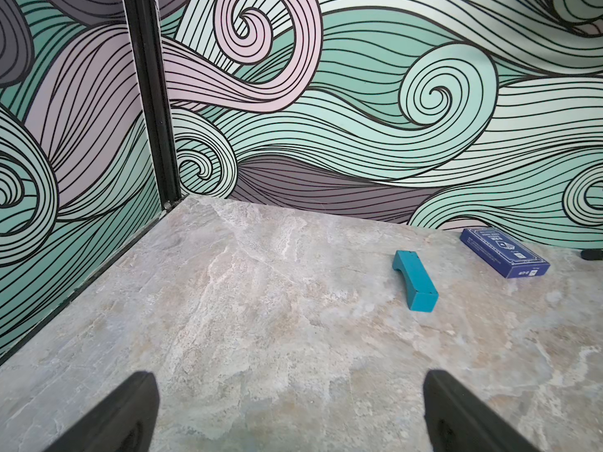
- What distance is the storage box at <515, 262> from the robot's fingertips (cm)?
- 39.3 cm
- Which way to the teal block at <422, 293> from the tool tip, left or right?
- right
- Compute the depth of the teal block at <422, 293> in camera coordinates. Answer in cm.
- 29.4 cm
